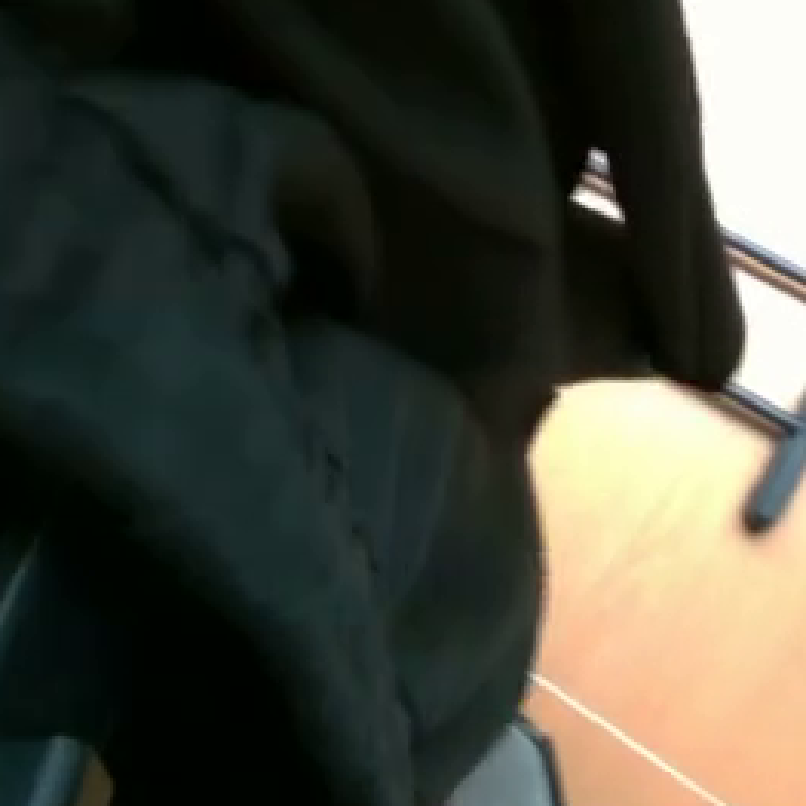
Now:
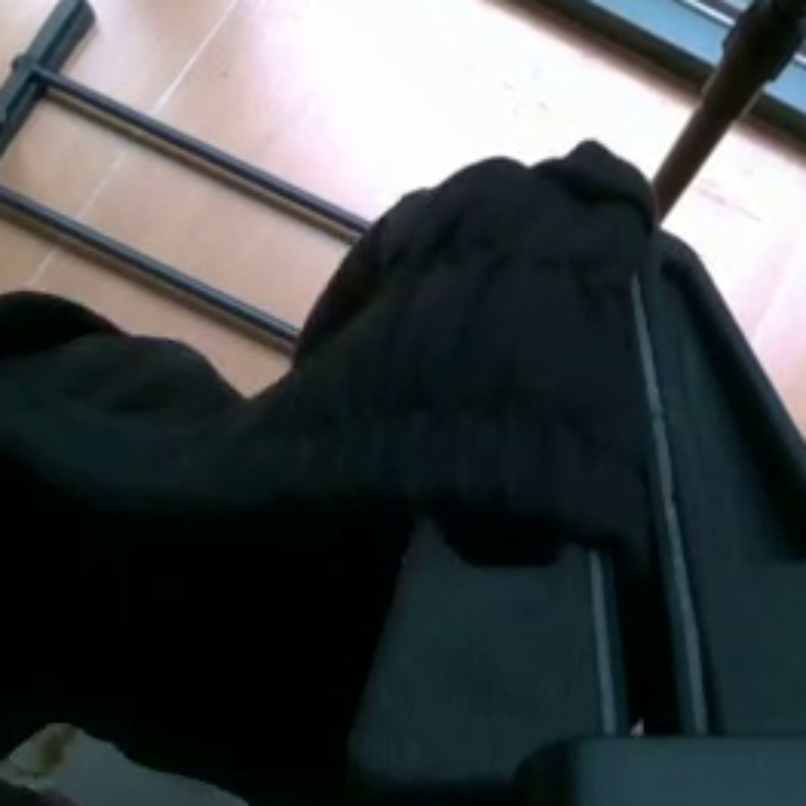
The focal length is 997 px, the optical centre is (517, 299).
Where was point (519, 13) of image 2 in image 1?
out of view
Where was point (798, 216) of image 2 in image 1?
out of view
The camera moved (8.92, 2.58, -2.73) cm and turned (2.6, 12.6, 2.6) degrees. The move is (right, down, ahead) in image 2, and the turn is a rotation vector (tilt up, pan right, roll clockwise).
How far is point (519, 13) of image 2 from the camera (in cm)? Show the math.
Same point in image 1: out of view, so can't triangulate
Estimated depth ≈ 135.0 cm
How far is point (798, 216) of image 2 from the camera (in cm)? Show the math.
Same point in image 1: out of view, so can't triangulate
Estimated depth ≈ 133.9 cm
